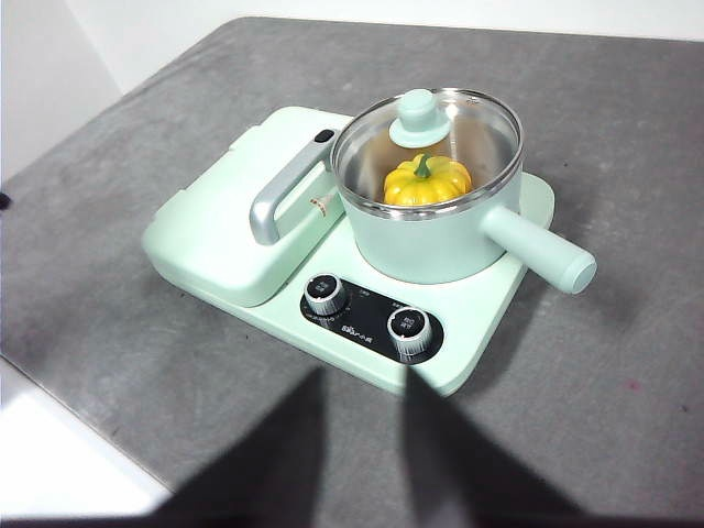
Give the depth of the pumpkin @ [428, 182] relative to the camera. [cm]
44
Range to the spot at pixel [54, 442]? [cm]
47
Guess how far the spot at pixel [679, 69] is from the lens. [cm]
63
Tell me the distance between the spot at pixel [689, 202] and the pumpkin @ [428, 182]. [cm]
27
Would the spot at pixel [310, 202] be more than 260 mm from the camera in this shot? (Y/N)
Y.
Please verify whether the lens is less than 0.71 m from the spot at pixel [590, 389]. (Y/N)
Y.
